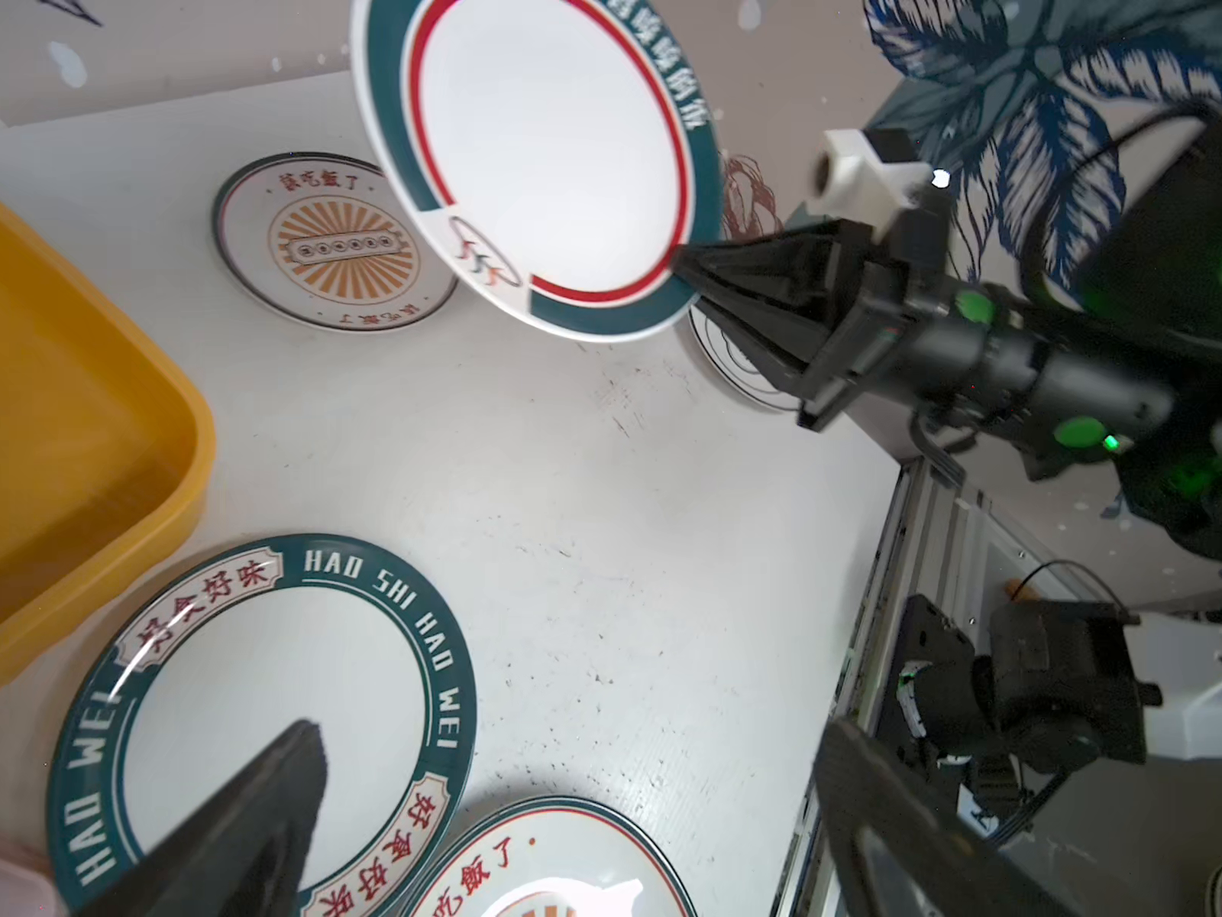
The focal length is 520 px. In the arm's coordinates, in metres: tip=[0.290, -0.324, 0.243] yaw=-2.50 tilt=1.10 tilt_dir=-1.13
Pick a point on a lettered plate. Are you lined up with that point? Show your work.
Lettered plate: pixel (319, 243)
Spot straight below the gripper: (406, 794)
Gap right in the picture ≈ -0.126 m
Gap up in the picture ≈ 0.346 m
Picture right, in the arm's axes = (cos(yaw), sin(yaw)) = (cos(-2.50), sin(-2.50)) = (-0.801, -0.598)
Picture up, in the arm's axes = (-sin(yaw), cos(yaw)) = (0.598, -0.801)
Move = gap right × picture right + gap up × picture up = -0.126 × (-0.801, -0.598) + 0.346 × (0.598, -0.801) = (0.308, -0.202) m
Target = tip + move = (0.290, -0.324) + (0.308, -0.202) = (0.598, -0.526) m
Distance to move = √(0.308² + (-0.202)²) = 0.368 m
Lined up (within 0.02 m)? 0.368 ≥ 0.02, so no
